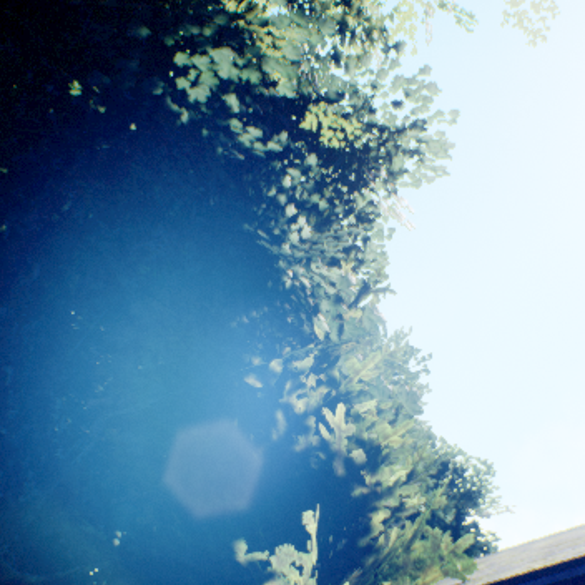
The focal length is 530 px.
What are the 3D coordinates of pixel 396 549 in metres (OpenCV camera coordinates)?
(1.24, 3.07, 5.88)

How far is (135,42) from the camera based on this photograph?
8435mm

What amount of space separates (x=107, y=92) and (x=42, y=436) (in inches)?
226

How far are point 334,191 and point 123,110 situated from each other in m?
6.56

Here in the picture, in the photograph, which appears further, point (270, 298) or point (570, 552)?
point (270, 298)

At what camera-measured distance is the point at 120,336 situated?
8547mm

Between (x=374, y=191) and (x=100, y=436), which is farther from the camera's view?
(x=374, y=191)

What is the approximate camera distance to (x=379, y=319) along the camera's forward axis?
9.47 metres

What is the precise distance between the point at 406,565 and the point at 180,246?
5.67 metres

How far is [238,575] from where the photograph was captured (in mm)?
6998

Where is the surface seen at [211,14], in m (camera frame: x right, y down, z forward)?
(-0.92, -3.23, 7.04)

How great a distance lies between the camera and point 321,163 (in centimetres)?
1329

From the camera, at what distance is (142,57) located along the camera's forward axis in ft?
22.2

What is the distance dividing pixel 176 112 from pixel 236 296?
2818mm

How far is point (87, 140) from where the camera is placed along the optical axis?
8388mm

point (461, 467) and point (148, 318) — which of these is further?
point (461, 467)

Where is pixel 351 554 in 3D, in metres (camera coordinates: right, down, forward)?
(0.85, 3.79, 7.15)

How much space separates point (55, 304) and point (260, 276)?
4266 mm

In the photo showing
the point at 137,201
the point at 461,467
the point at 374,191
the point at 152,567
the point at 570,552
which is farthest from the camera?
the point at 461,467

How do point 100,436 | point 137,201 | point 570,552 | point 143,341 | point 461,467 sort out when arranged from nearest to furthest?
point 570,552
point 143,341
point 137,201
point 100,436
point 461,467

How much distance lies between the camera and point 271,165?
846 centimetres

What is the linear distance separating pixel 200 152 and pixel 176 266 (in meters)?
2.07

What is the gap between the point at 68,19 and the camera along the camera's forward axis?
8644 mm
